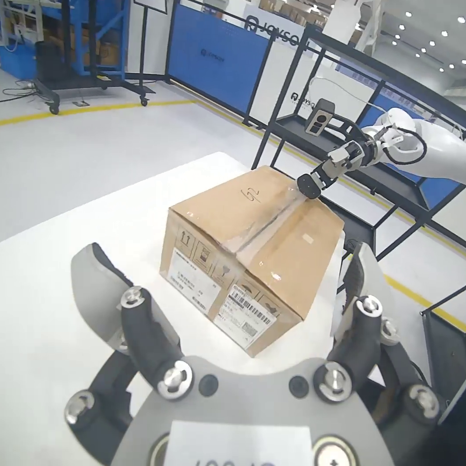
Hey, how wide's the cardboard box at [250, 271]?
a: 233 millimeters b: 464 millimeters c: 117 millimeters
a: 233 millimeters
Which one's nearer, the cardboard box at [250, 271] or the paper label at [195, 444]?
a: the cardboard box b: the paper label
b: the paper label
